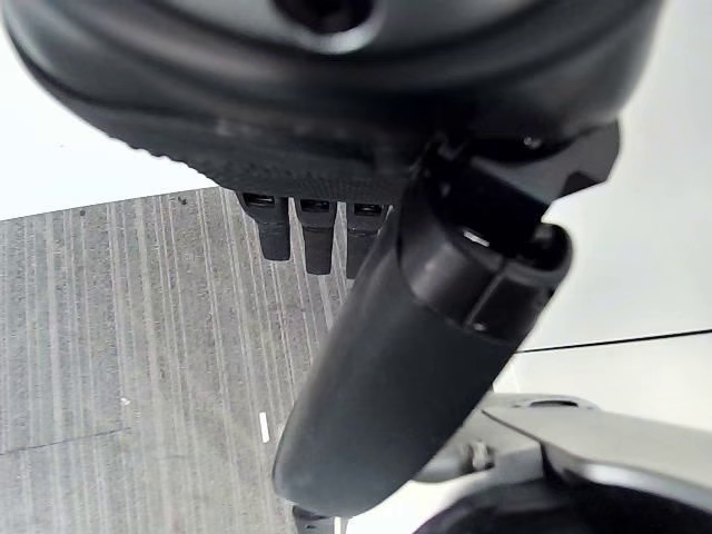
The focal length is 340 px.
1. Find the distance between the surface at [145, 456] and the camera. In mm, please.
570 mm
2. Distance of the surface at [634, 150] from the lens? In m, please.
0.249 m
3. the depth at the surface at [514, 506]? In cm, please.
6.9 cm
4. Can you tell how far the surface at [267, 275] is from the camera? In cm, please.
63.1 cm
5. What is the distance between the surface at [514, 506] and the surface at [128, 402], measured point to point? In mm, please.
699 mm
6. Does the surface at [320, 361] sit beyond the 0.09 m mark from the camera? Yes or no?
no
